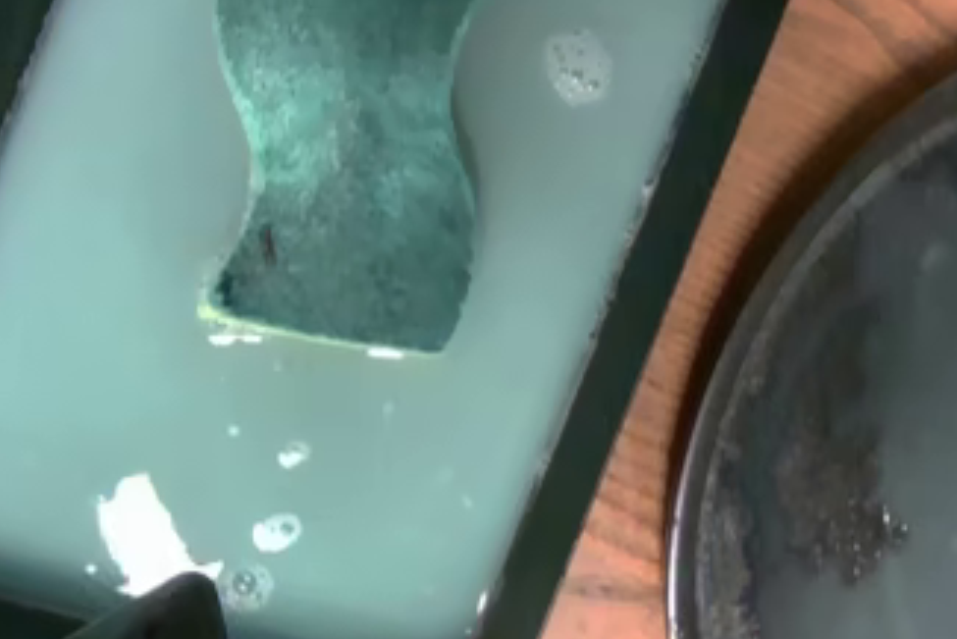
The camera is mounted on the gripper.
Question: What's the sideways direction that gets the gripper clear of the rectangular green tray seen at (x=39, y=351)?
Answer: Right

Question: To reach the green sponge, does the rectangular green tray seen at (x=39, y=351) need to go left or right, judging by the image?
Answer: Right

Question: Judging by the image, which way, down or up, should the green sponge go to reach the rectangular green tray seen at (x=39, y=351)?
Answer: Down

